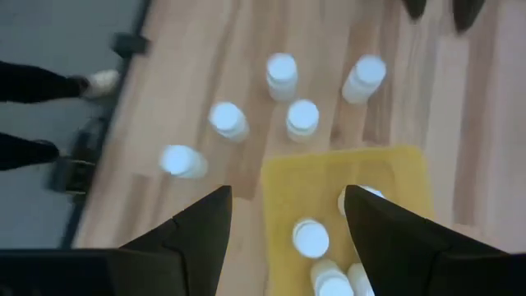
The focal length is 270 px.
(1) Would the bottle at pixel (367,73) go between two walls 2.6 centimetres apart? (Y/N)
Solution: N.
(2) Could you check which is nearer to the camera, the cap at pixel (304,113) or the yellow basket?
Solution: The cap.
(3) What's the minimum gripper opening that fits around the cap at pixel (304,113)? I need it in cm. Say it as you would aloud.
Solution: Four centimetres.
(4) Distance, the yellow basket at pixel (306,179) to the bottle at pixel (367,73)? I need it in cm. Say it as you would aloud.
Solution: Sixteen centimetres.
